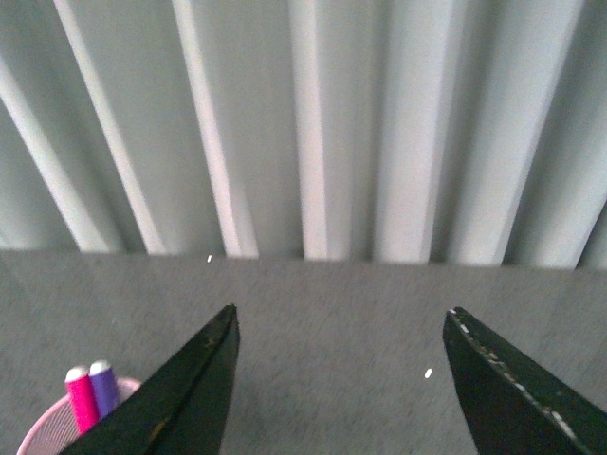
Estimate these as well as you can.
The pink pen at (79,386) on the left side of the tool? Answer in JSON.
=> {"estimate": true}
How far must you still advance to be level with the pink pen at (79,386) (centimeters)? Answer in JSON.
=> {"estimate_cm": 10.0}
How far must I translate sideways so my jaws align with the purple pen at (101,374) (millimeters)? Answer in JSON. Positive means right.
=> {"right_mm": -156}
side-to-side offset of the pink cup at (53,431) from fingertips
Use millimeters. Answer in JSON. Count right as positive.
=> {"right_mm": -190}
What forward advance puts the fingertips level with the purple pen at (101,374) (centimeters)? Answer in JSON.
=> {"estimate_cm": 10.8}
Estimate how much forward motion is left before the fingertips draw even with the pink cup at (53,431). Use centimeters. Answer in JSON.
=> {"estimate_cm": 8.6}
